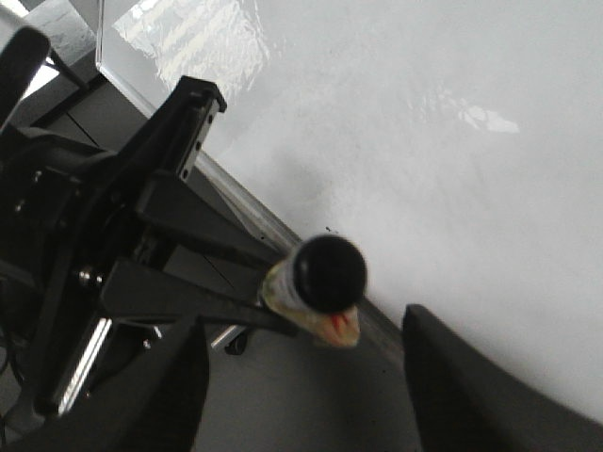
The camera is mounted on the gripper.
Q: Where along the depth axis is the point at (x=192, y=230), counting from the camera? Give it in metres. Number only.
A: 0.176
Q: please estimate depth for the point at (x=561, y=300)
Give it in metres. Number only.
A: 0.191
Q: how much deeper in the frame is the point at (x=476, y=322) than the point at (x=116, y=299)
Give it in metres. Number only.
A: 0.058
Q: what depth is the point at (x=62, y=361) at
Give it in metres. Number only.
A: 0.172
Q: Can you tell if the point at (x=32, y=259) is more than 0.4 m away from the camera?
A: No
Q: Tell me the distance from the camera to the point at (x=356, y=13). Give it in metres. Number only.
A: 0.272
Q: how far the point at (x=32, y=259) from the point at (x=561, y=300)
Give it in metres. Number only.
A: 0.210
